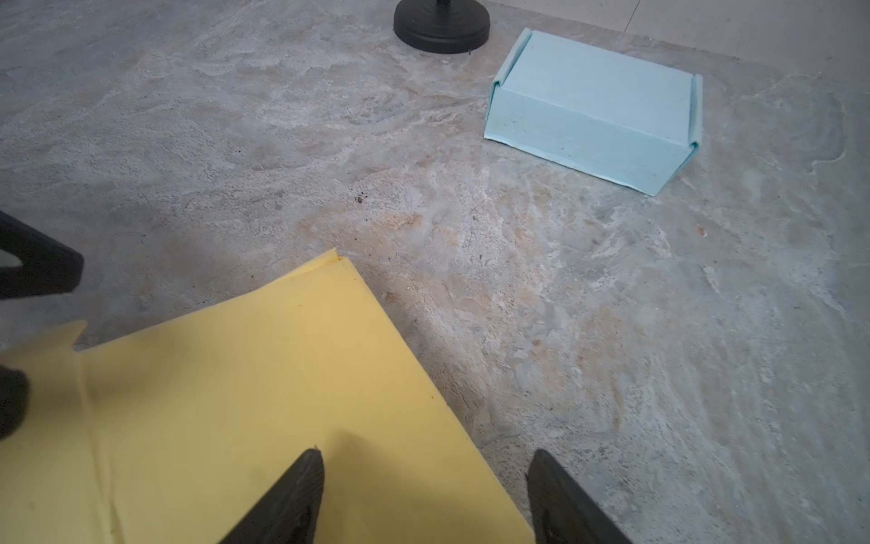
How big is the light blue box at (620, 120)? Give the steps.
Actual span ≈ 15.5 cm
Edge pixels: (492, 85), (701, 142)
Span in the image = √((701 - 492)² + (142 - 85)²) = 217 px
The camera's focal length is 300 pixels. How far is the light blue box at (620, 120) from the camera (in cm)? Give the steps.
Distance from the camera = focal length × actual span / span in the image = 300 × 15.5 / 217 = 21.4 cm
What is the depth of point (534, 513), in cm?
8.6
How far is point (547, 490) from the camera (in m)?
0.078
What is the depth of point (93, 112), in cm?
27.4
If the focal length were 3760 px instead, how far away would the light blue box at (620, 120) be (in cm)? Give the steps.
Distance from the camera = focal length × actual span / span in the image = 3760 × 15.5 / 217 = 268.6 cm
